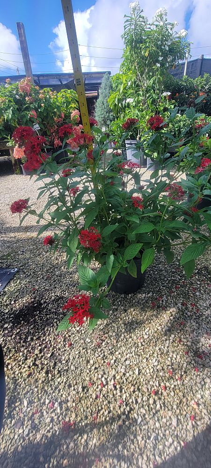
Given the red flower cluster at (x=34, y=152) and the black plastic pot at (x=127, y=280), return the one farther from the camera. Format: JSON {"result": "black plastic pot"}
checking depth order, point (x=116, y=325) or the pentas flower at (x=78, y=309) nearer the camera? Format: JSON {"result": "pentas flower at (x=78, y=309)"}
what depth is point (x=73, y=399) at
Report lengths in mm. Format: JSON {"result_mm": 826}
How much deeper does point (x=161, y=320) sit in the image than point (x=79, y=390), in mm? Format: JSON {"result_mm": 180}
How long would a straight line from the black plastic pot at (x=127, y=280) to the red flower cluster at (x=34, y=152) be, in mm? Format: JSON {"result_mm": 617}
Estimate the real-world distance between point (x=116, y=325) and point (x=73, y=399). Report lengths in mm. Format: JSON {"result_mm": 295}
